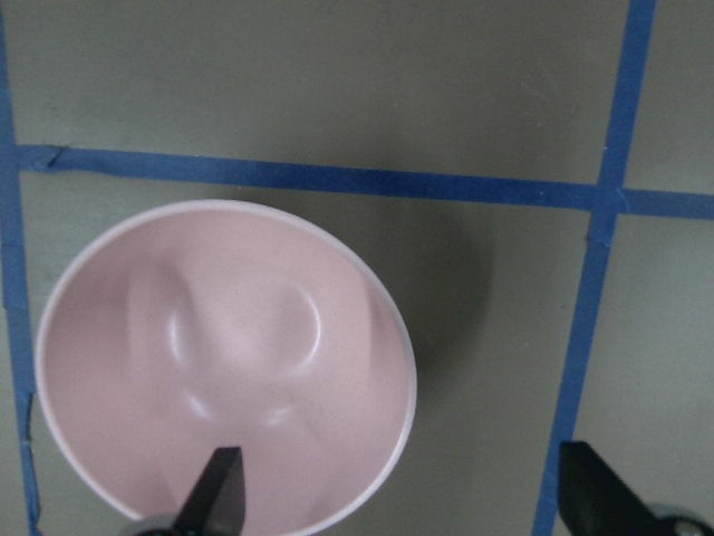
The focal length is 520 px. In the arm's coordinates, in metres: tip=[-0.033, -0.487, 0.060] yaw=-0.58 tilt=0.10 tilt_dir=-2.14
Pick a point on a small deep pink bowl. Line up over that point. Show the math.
Small deep pink bowl: at (212, 324)
Spot straight below the gripper: (395, 434)
Gap right in the picture ≈ -0.073 m
Gap up in the picture ≈ 0.024 m
Picture right, in the arm's axes = (cos(yaw), sin(yaw)) = (cos(-0.58), sin(-0.58)) = (0.836, -0.548)
Picture up, in the arm's axes = (-sin(yaw), cos(yaw)) = (0.548, 0.836)
Move = gap right × picture right + gap up × picture up = -0.073 × (0.836, -0.548) + 0.024 × (0.548, 0.836) = (-0.048, 0.060) m
New position = tip + move = (-0.033, -0.487) + (-0.048, 0.060) = (-0.081, -0.427) m
Distance to move = √((-0.048)² + 0.060²) = 0.077 m
Lined up before the move (within 0.02 m)? 0.077 ≥ 0.02, so no
